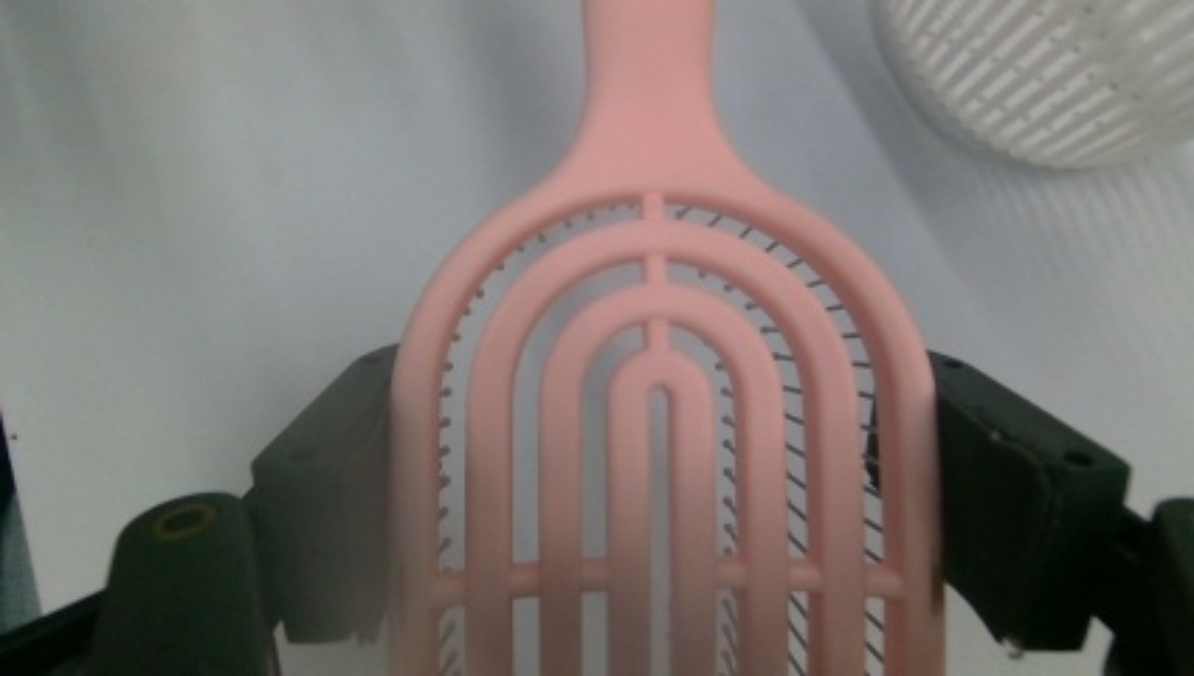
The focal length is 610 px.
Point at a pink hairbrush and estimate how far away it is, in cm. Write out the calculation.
Location: (801, 559)
Edge pixels: (404, 338), (919, 338)
Size in the image = 919 − 404 = 515 px
Physical size ≈ 6.3 cm
Distance from the camera = focal length × physical size / size in the image = 610 × 6.3 / 515 = 7.5 cm
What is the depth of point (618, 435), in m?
0.07
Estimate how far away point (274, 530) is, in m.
0.06
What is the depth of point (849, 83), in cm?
21.3
